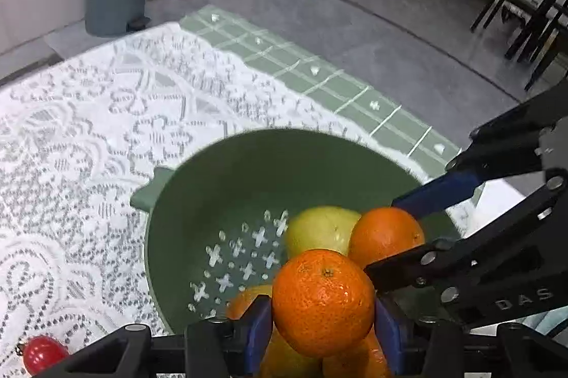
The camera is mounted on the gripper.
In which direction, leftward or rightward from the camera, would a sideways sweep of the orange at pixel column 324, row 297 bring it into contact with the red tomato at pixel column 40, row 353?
leftward
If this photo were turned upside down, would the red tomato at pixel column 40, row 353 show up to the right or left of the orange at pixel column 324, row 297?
right
